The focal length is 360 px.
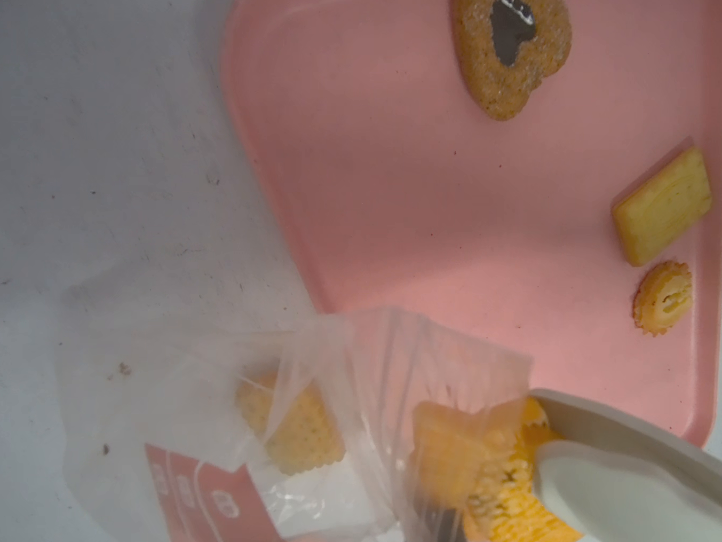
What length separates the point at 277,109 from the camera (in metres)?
0.142

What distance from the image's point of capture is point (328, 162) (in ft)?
0.487

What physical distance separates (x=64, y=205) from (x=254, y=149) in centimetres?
6.5

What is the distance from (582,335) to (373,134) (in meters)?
0.152

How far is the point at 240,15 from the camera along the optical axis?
0.443ft

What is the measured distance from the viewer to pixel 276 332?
0.153 meters

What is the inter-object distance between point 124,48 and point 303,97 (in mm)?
55

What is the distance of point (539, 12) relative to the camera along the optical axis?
14.3cm

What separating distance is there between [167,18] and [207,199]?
0.053 meters

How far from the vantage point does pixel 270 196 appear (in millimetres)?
149

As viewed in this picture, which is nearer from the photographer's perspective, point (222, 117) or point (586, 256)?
point (222, 117)

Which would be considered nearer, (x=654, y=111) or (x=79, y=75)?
(x=79, y=75)

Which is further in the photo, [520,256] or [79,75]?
[520,256]

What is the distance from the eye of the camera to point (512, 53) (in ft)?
0.473

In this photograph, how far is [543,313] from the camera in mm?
180

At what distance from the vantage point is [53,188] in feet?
0.458

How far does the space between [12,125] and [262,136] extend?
0.073 m

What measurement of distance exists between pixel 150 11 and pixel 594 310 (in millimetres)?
225

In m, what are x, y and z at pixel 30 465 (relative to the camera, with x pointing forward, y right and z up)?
(0.155, -0.129, -0.073)

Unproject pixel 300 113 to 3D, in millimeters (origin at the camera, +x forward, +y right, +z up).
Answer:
(144, -21, 54)

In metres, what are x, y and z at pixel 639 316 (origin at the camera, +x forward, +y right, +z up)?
(0.188, 0.163, -0.024)
